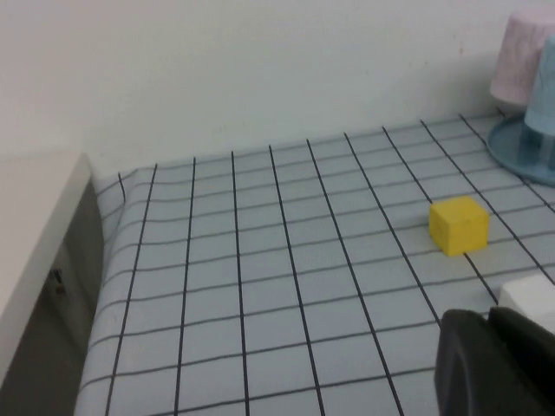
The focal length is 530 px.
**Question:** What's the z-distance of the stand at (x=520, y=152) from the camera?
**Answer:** 0.59 meters

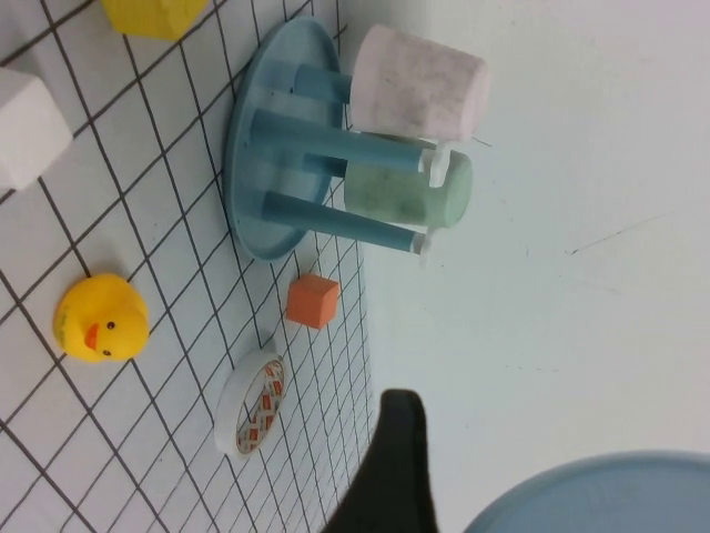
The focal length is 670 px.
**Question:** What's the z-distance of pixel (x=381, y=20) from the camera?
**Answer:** 0.60 meters

